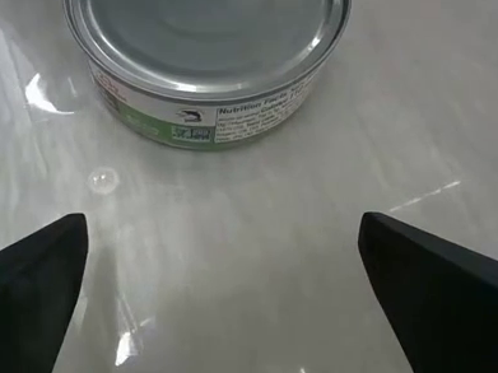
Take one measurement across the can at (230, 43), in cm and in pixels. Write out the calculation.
Actual span ≈ 7.7 cm
Edges: (79, 43), (335, 43)
Span in the image = 335 − 79 = 256 px
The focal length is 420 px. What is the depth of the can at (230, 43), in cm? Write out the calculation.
Depth = focal length × actual span / span in the image = 420 × 7.7 / 256 = 12.6 cm
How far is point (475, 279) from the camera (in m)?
0.070
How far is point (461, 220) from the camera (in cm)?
13.7
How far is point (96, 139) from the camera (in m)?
0.148
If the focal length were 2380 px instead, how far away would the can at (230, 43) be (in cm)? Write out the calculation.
Depth = focal length × actual span / span in the image = 2380 × 7.7 / 256 = 71.6 cm
